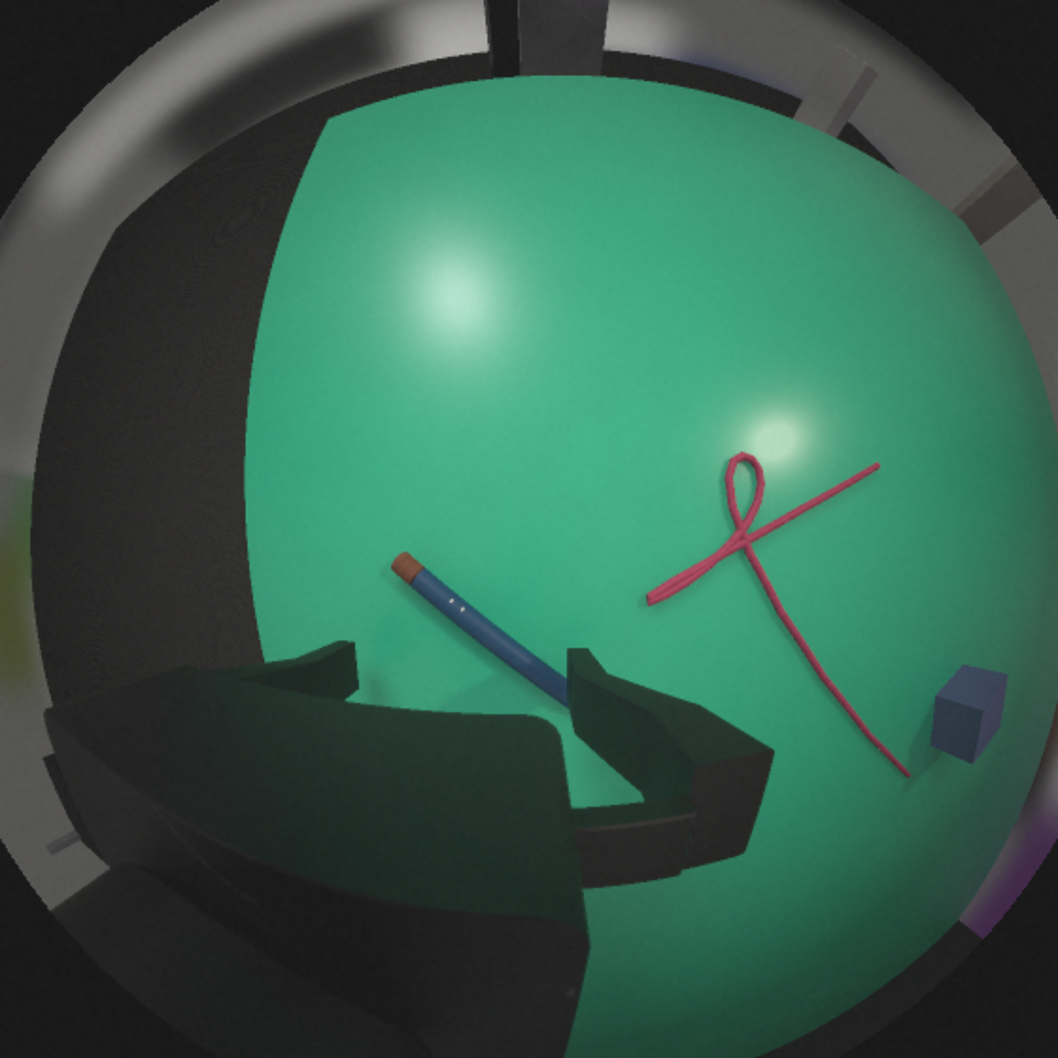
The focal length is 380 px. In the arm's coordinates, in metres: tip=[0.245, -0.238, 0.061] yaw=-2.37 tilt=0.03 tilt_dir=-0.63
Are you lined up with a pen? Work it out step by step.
Pen: pixel (480, 628)
Going straight down, the gripper lands at: (464, 661)
Gap right in the image ~ 0.008 m
Gap up in the image ~ 0.017 m
Image right, in the arm's axes = (cos(yaw), sin(yaw)) = (cos(-2.37), sin(-2.37)) = (-0.717, -0.697)
Image up, in the arm's axes = (-sin(yaw), cos(yaw)) = (0.697, -0.717)
Move = gap right * image right + gap up * image up = 0.008 * (-0.717, -0.697) + 0.017 * (0.697, -0.717) = (0.006, -0.018) m
Target = tip + move = (0.245, -0.238) + (0.006, -0.018) = (0.251, -0.256) m
Length of the move = sqrt(0.006**2 + (-0.018)**2) = 0.019 m
Lined up (within 0.02 m)? 0.019 < 0.02, so yes
